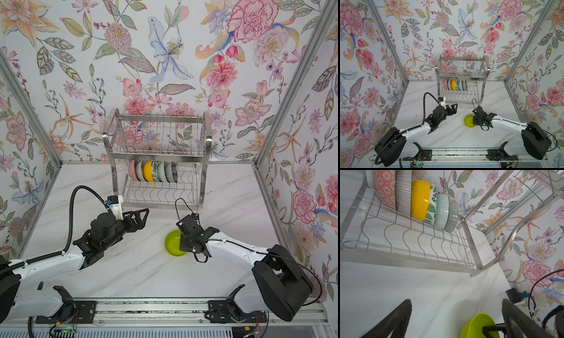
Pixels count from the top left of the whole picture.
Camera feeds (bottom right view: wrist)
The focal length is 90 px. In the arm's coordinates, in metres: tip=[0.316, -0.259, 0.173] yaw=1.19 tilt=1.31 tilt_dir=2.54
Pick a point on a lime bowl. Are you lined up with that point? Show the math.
Lime bowl: pixel (476, 325)
Where the gripper would land if lowered vertically: (406, 326)
Gap right in the image ≈ 0.175 m
Gap up in the image ≈ 0.011 m
Image right, in the arm's axes = (cos(yaw), sin(yaw)) = (cos(1.19), sin(1.19)) = (0.372, 0.928)
Image up, in the arm's axes = (-sin(yaw), cos(yaw)) = (-0.928, 0.372)
Move = gap right × image right + gap up × image up = 0.175 × (0.372, 0.928) + 0.011 × (-0.928, 0.372) = (0.055, 0.166) m
Target = tip + move = (0.316, -0.259) + (0.055, 0.166) = (0.371, -0.093) m
Distance to move = √(0.055² + 0.166²) = 0.175 m
Lined up (within 0.02 m)? 0.175 ≥ 0.02, so no
